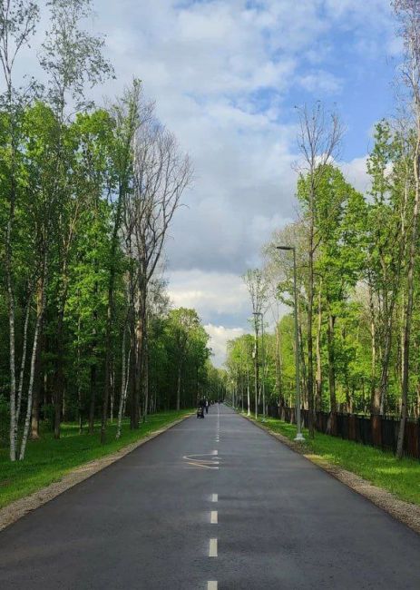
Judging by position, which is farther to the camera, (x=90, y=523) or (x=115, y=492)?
(x=115, y=492)

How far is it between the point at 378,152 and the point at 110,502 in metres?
26.9

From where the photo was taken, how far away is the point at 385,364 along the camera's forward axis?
2891cm

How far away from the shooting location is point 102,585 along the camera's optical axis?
577 cm

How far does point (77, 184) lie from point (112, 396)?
33.6 m

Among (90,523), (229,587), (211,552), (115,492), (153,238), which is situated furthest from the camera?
(153,238)

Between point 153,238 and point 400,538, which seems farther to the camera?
point 153,238

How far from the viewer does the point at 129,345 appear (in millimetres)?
49500

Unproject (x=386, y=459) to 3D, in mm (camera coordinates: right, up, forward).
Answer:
(6147, -5722, 19531)

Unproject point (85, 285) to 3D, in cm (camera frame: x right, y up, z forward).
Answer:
(-702, 54, 3173)

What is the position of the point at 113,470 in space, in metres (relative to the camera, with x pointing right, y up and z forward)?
(-2.65, -4.84, 15.48)

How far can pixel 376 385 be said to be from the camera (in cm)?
4006

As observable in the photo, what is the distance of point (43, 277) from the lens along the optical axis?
864 inches

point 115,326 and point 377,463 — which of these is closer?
point 377,463

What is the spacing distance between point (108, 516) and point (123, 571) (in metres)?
3.20

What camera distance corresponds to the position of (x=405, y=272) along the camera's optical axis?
32.9m

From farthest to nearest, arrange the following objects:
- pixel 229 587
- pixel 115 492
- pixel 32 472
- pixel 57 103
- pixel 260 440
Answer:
pixel 260 440 → pixel 57 103 → pixel 32 472 → pixel 115 492 → pixel 229 587

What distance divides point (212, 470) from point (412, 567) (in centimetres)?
927

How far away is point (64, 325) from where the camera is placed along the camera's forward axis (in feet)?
114

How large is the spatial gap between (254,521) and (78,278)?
2533 centimetres

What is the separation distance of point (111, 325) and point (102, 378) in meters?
20.8

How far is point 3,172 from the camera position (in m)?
20.3

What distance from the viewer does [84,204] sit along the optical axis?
27891 millimetres
